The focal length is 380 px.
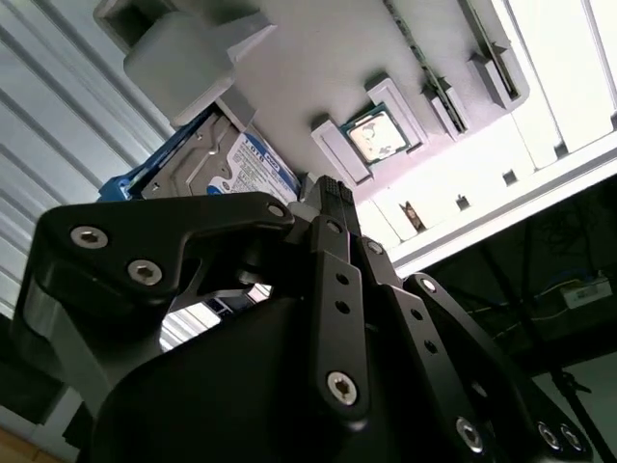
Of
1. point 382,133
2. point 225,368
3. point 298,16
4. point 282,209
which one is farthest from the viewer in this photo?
point 382,133

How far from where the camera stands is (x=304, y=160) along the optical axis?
11.50 inches

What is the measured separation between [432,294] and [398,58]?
191 mm

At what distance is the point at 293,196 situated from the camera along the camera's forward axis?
269 mm

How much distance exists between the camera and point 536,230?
125.1 cm

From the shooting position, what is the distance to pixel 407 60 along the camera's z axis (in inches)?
9.90

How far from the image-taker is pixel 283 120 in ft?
0.906

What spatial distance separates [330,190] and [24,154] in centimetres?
28.6

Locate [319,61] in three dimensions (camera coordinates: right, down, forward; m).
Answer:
(0.008, -0.113, 0.254)

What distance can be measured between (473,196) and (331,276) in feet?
0.841

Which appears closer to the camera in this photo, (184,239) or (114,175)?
(184,239)

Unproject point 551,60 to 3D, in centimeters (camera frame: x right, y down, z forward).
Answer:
(16.5, -11.4, 25.4)

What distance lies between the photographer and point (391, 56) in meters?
0.250

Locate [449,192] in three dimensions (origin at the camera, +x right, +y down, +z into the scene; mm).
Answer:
(116, -30, 311)

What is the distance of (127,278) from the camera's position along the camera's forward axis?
6.9cm

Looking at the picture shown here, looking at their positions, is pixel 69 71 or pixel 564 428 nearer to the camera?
pixel 564 428

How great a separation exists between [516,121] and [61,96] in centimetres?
33.8

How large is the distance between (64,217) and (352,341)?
0.202 feet

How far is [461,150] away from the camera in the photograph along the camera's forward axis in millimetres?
292

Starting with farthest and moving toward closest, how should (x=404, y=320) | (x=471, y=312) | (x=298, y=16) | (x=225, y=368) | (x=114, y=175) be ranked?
(x=471, y=312), (x=114, y=175), (x=298, y=16), (x=404, y=320), (x=225, y=368)

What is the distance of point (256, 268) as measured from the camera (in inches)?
4.37

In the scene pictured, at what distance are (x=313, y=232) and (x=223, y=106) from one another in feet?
0.498

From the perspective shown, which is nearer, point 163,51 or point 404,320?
point 404,320
